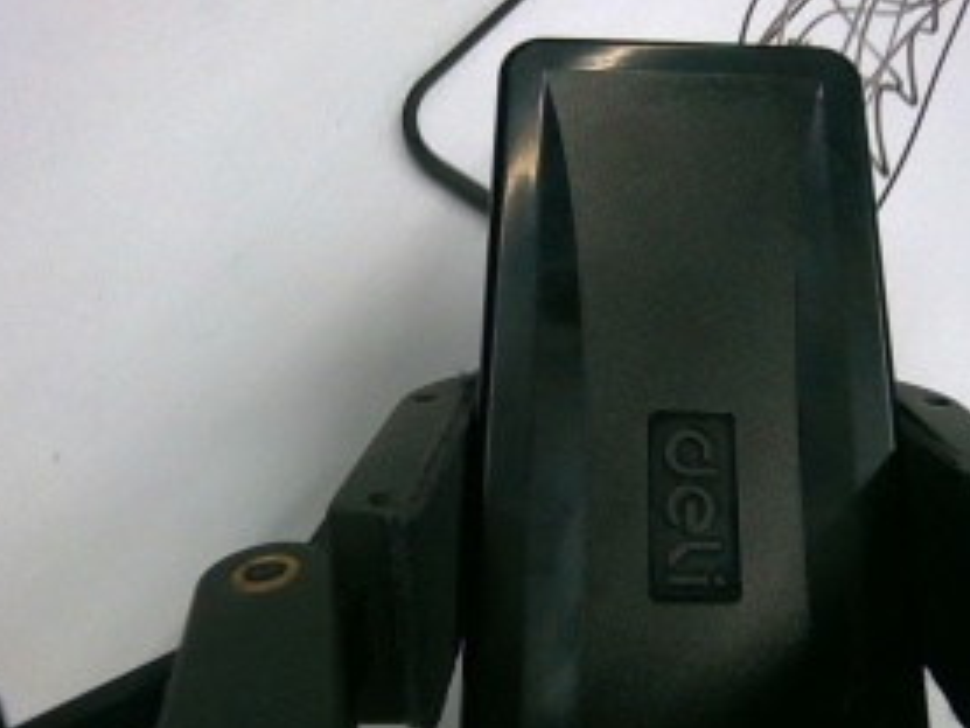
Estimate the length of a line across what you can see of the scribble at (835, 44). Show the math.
Real size ≈ 5.2 cm
Edge pixels: (747, 9), (932, 84)
Size in the image = √((932 − 747)² + (84 − 9)²) = 200 px
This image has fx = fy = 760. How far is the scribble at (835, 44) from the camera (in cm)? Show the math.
Distance from the camera = focal length × real size / size in the image = 760 × 5.2 / 200 = 19.8 cm
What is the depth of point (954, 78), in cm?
19.8
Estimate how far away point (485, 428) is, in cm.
7.9
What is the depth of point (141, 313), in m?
0.16
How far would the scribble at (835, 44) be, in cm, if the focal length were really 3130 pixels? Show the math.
Distance from the camera = focal length × real size / size in the image = 3130 × 5.2 / 200 = 81.4 cm
